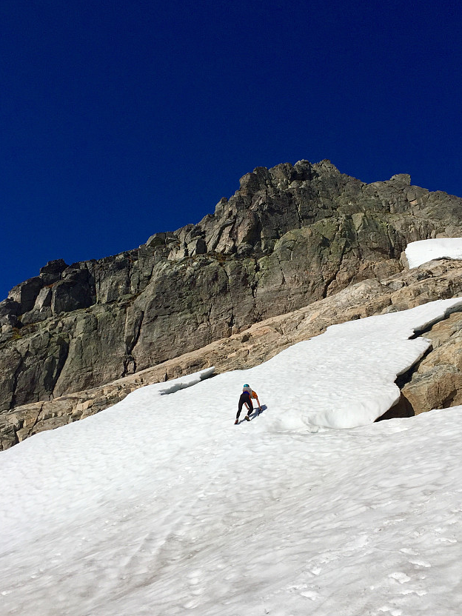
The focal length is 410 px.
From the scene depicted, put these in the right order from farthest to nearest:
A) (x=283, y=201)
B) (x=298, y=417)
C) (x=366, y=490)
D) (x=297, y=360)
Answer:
1. (x=283, y=201)
2. (x=297, y=360)
3. (x=298, y=417)
4. (x=366, y=490)

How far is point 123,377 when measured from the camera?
138ft

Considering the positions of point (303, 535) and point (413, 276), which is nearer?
point (303, 535)

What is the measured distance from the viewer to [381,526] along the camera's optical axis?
511 centimetres

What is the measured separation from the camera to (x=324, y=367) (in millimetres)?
18527

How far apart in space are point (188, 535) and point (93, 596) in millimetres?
2013

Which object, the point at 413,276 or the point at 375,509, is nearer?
the point at 375,509

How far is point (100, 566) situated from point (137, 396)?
17.0 meters

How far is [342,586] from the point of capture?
4014 mm

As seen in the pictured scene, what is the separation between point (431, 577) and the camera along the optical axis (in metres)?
3.67

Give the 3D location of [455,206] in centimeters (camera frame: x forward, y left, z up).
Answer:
(5060, -2833, 1276)

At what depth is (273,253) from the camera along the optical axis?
48313 millimetres

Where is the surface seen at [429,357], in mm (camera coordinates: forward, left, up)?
(15738, -7797, -1930)

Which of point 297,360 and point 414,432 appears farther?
point 297,360

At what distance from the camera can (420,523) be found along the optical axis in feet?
15.6

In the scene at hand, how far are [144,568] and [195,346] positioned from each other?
3524 centimetres

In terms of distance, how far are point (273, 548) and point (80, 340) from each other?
144ft

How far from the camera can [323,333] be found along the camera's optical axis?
26132mm

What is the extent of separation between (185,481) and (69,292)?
4985cm

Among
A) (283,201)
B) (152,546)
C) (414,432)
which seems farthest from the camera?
(283,201)

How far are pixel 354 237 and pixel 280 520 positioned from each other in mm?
44640

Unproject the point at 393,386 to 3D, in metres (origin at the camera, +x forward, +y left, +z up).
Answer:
(13.70, -5.56, -2.69)

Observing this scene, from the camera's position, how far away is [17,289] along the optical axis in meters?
58.8
